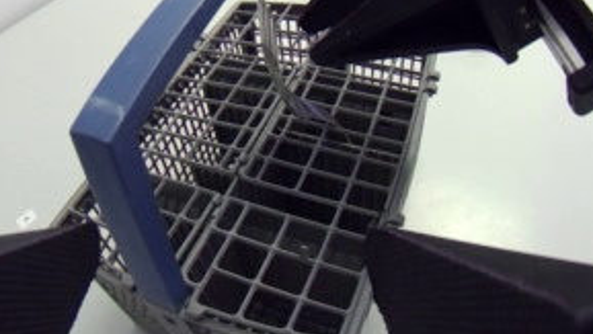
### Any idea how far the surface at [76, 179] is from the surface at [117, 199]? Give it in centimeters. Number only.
28.7

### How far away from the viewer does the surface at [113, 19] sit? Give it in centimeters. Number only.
56.0

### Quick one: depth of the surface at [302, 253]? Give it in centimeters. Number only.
19.2

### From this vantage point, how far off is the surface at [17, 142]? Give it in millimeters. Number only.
418

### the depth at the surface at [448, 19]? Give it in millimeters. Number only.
159

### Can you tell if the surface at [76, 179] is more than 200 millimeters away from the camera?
yep

